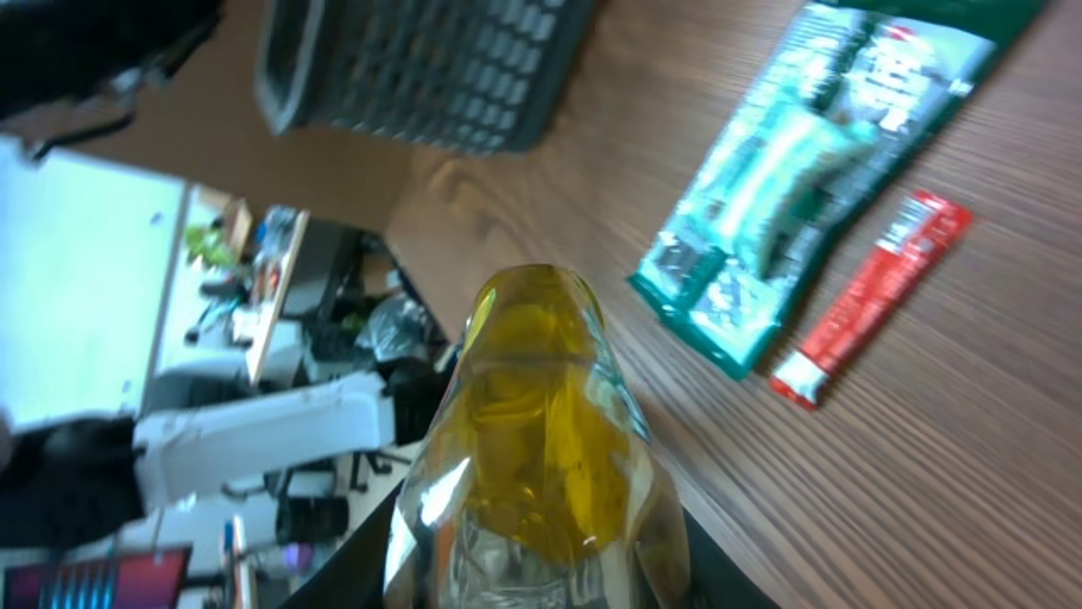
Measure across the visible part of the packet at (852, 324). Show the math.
Real size ~ 15.1 cm
Edges: (794, 401), (947, 200)
Size in the image = sqrt((947 - 794)**2 + (401 - 200)**2) = 253 px
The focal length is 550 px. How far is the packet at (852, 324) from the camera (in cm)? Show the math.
Depth = focal length * real size / size in the image = 550 * 15.1 / 253 = 32.8 cm
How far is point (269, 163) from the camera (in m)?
0.880
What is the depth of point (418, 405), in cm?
49.1
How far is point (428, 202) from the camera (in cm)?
89.5
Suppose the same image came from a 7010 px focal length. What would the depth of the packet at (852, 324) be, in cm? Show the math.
Depth = focal length * real size / size in the image = 7010 * 15.1 / 253 = 418.4 cm
